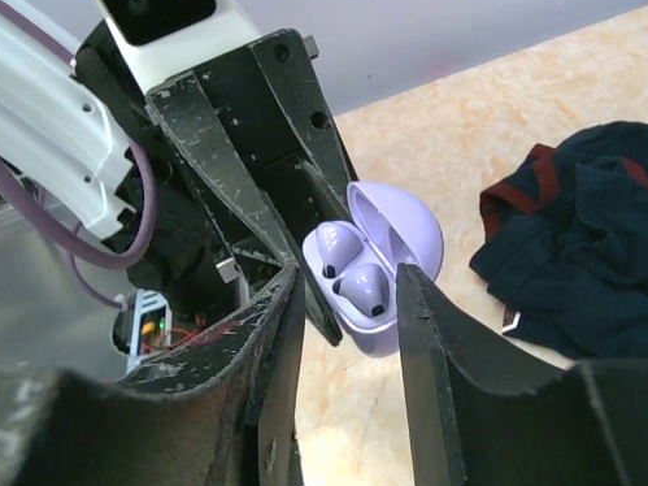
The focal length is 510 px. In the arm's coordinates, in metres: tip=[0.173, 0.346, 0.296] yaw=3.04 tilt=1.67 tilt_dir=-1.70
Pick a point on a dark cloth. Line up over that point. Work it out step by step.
Dark cloth: at (603, 248)
Where the gripper would land: (357, 281)
Gap right in the image ≈ 0.146 m
Gap up in the image ≈ 0.162 m
Image right, in the arm's axes = (cos(yaw), sin(yaw)) = (cos(3.04), sin(3.04)) = (-0.995, 0.101)
Image up, in the arm's axes = (-sin(yaw), cos(yaw)) = (-0.101, -0.995)
Move = gap right × image right + gap up × image up = 0.146 × (-0.995, 0.101) + 0.162 × (-0.101, -0.995) = (-0.162, -0.146) m
Target = tip + move = (0.173, 0.346) + (-0.162, -0.146) = (0.011, 0.200) m
Distance to move = √((-0.162)² + (-0.146)²) = 0.218 m
Already lined up (within 0.02 m)? 0.218 ≥ 0.02, so no
